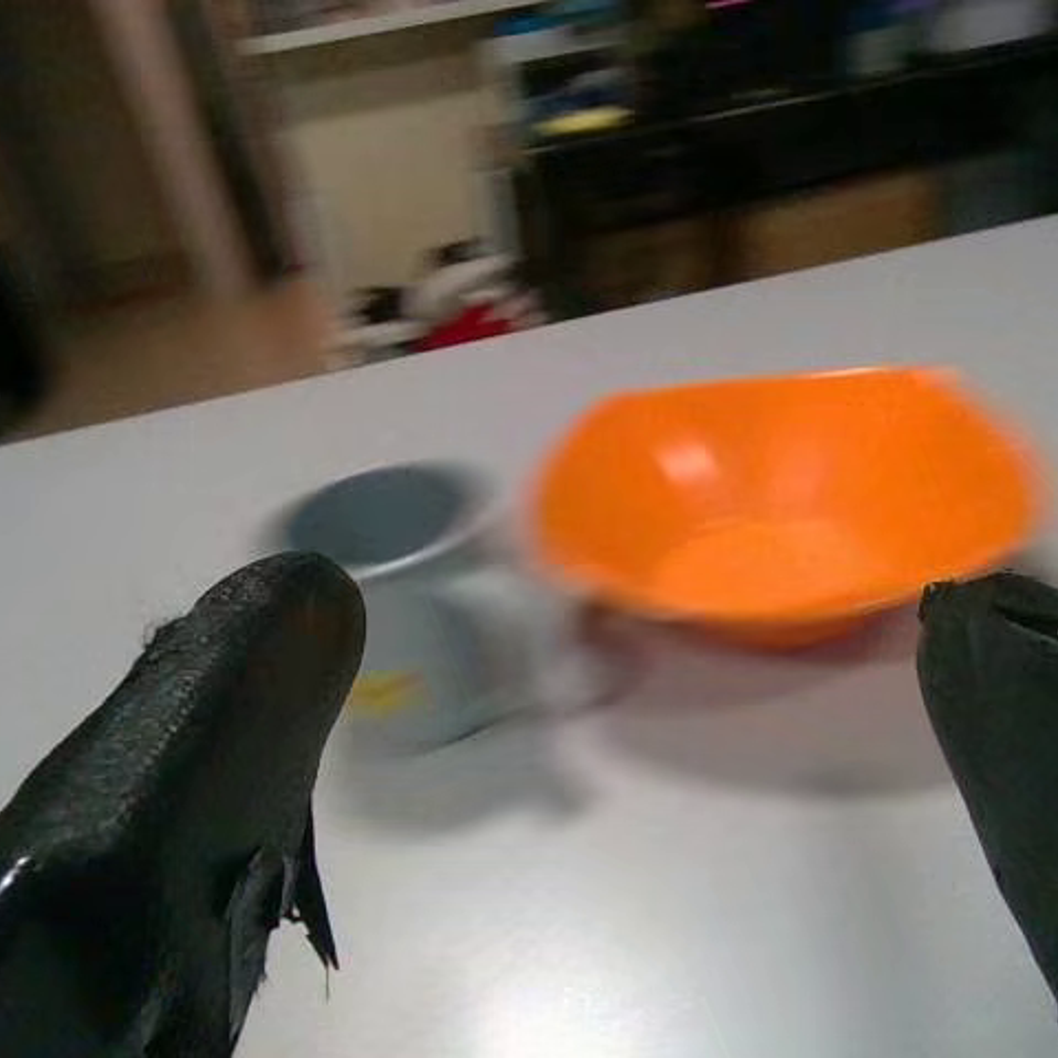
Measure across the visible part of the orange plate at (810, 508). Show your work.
Real span: about 18.4 cm
Endpoints: (539, 531), (1042, 489)
Span in the image = sqrt((1042 - 539)^2 + (531 - 489)^2) = 505 px
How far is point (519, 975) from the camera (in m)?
0.259
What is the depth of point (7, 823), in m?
0.060
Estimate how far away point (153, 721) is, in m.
0.065
